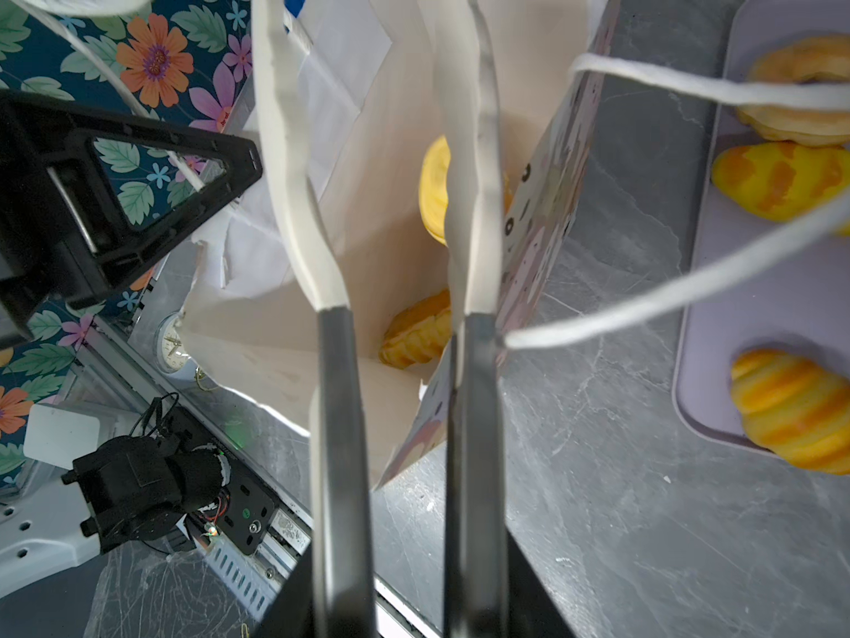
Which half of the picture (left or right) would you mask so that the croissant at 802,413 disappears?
Right.

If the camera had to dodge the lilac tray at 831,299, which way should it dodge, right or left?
Left.

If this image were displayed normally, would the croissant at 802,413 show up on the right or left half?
Right.

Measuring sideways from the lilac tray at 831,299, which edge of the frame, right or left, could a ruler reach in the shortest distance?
Right.

